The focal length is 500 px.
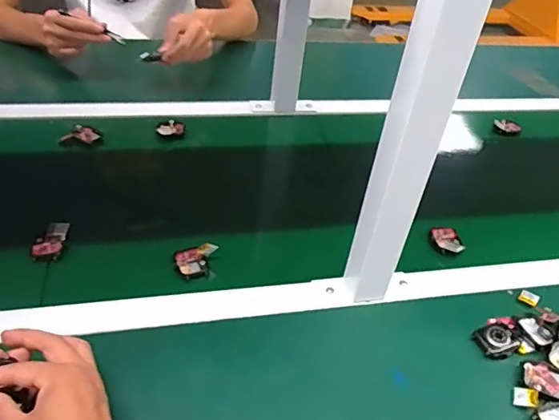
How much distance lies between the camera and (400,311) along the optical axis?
569 millimetres

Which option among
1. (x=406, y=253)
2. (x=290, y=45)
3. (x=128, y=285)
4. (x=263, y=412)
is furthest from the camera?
(x=290, y=45)

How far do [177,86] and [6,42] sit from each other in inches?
16.30

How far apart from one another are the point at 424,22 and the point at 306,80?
83.5 centimetres

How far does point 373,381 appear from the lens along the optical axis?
0.493 m

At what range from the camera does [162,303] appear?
1.785 feet

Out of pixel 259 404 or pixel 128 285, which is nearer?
pixel 259 404

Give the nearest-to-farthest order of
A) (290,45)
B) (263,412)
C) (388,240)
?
1. (263,412)
2. (388,240)
3. (290,45)

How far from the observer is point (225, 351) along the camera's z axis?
1.615 feet

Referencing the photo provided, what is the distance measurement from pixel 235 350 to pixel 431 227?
13.33 inches

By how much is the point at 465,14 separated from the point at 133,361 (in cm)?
41.3

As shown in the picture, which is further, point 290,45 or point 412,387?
point 290,45

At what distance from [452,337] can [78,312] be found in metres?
0.400

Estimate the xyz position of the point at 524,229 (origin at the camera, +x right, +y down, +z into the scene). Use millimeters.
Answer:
(361, 29, 741)

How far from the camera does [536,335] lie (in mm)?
556

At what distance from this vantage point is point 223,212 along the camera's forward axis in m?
1.052

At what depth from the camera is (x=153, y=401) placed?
17.81 inches

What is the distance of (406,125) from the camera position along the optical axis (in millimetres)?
436

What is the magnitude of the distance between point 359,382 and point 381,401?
0.026 metres

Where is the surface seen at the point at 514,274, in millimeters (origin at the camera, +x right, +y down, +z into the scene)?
(297, 81, 636)

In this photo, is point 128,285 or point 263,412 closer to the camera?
point 263,412

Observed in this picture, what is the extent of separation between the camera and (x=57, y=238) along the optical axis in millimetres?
597

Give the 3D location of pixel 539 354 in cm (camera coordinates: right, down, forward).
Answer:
(27.7, 15.4, 53.8)
